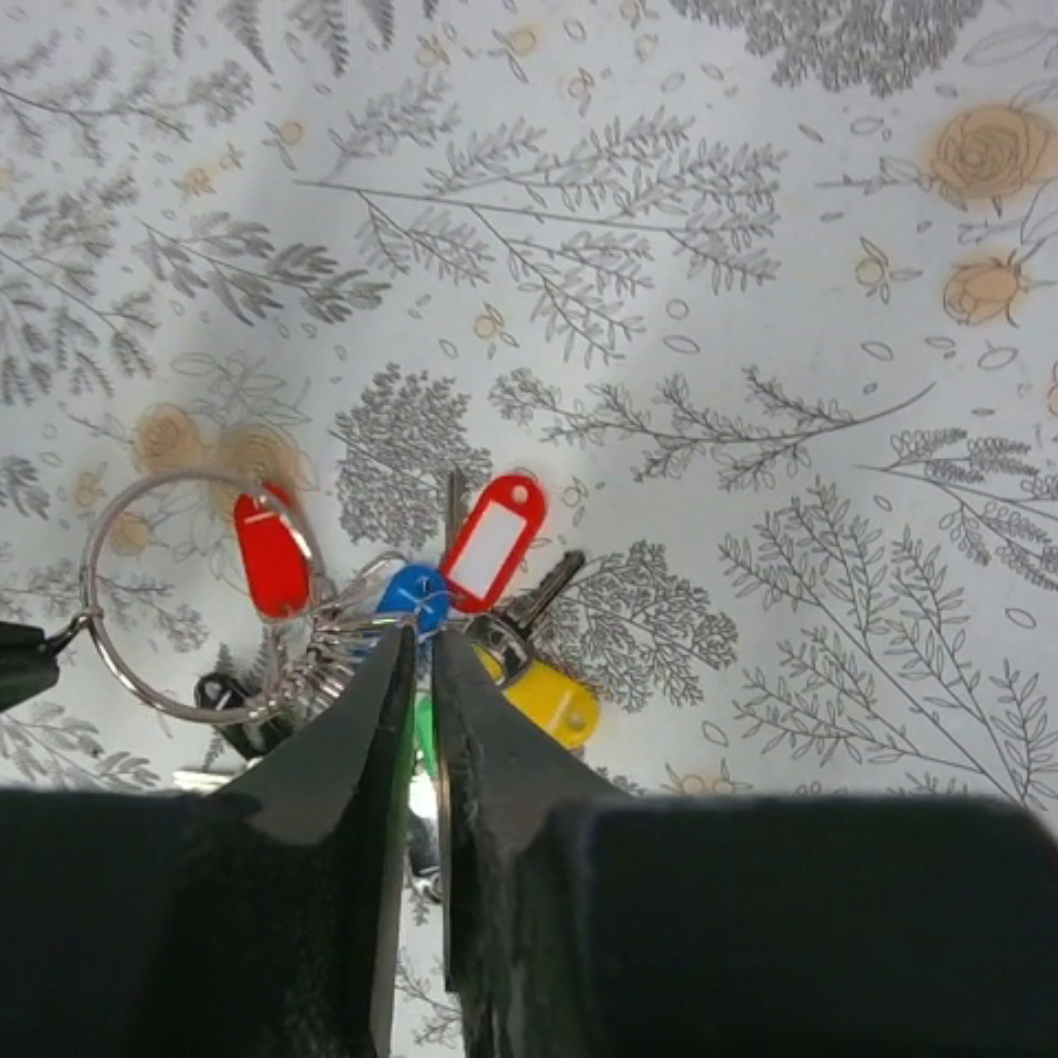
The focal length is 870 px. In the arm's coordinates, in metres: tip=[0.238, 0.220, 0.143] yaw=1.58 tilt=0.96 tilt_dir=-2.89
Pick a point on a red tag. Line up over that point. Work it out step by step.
Red tag: pixel (505, 516)
Going straight down, the gripper lands at: (571, 616)
Offset right in the image ≈ -0.019 m
Offset up in the image ≈ 0.031 m
Image right, in the arm's axes = (cos(yaw), sin(yaw)) = (cos(1.58), sin(1.58)) = (-0.009, 1.000)
Image up, in the arm's axes = (-sin(yaw), cos(yaw)) = (-1.000, -0.009)
Move = offset right × image right + offset up × image up = -0.019 × (-0.009, 1.000) + 0.031 × (-1.000, -0.009) = (-0.031, -0.019) m
Goal = tip + move = (0.238, 0.220) + (-0.031, -0.019) = (0.207, 0.201) m
Distance to move = √((-0.031)² + (-0.019)²) = 0.036 m
Lined up before moving (within 0.02 m)? 0.036 ≥ 0.02, so no
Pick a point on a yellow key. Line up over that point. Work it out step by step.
Yellow key: pixel (545, 695)
Going straight down, the gripper lands at: (571, 616)
Offset right in the image ≈ -0.007 m
Offset up in the image ≈ -0.025 m
Image right, in the arm's axes = (cos(yaw), sin(yaw)) = (cos(1.58), sin(1.58)) = (-0.009, 1.000)
Image up, in the arm's axes = (-sin(yaw), cos(yaw)) = (-1.000, -0.009)
Move = offset right × image right + offset up × image up = -0.007 × (-0.009, 1.000) + (-0.025) × (-1.000, -0.009) = (0.025, -0.007) m
Goal = tip + move = (0.238, 0.220) + (0.025, -0.007) = (0.263, 0.213) m
Distance to move = √(0.025² + (-0.007)²) = 0.026 m
Lined up before moving (within 0.02 m)? 0.026 ≥ 0.02, so no
